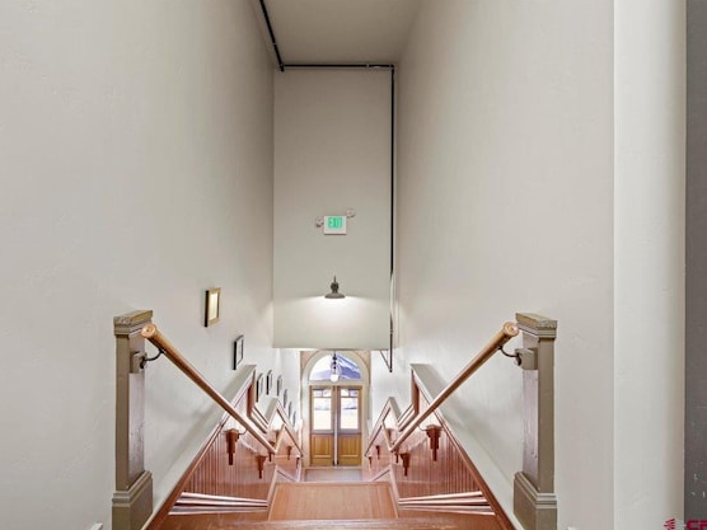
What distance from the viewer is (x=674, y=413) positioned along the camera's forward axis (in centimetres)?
119

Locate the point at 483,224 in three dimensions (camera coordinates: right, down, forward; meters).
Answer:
(0.59, -0.18, 2.19)

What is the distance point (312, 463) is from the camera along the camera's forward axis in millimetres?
10159

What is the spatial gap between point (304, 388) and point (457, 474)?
8.08m

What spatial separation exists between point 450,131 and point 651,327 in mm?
1897

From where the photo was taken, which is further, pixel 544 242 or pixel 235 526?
pixel 235 526

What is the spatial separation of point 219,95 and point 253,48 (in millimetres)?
1430

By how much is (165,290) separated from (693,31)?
1914mm

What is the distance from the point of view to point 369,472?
8.27m

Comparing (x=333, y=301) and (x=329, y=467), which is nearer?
(x=333, y=301)

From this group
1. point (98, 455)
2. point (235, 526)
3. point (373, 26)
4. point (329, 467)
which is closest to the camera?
point (98, 455)

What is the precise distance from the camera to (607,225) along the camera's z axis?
1.20 meters

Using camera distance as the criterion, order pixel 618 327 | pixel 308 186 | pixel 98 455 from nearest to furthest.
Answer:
pixel 618 327, pixel 98 455, pixel 308 186

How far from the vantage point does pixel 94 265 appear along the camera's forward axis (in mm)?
1391

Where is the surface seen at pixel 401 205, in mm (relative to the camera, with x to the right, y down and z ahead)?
(492, -621, 4991)

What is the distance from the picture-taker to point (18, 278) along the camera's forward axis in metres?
1.07

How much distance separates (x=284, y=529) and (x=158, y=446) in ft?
3.32

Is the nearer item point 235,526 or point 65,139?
point 65,139

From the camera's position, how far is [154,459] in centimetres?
186

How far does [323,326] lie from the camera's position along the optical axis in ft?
17.9

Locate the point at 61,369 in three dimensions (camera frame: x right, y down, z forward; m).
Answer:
(-0.77, 0.28, 1.24)

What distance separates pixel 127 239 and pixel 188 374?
635 millimetres

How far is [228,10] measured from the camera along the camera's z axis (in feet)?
10.3
